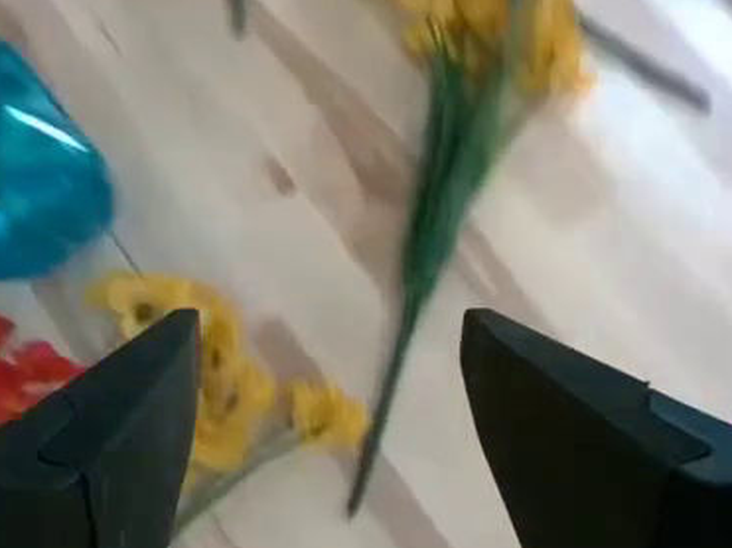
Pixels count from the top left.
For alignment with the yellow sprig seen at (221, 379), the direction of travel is left.
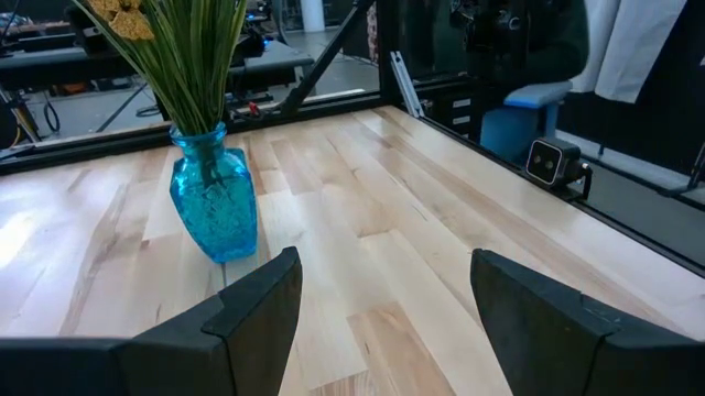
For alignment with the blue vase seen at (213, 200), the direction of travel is left.
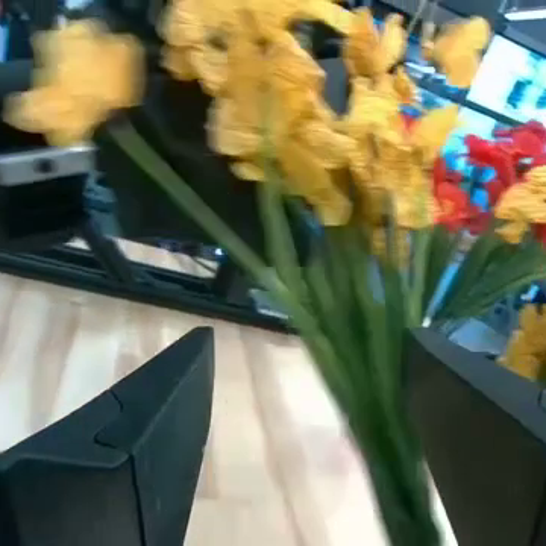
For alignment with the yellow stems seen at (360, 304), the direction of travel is right.
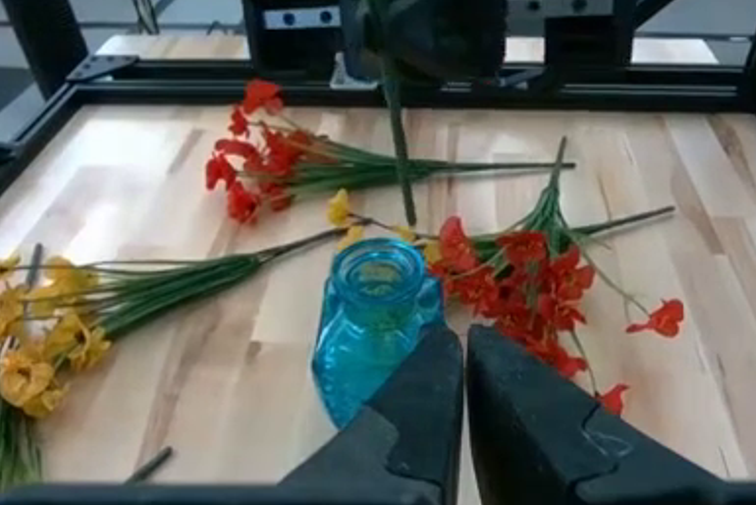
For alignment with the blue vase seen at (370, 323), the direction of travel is left.
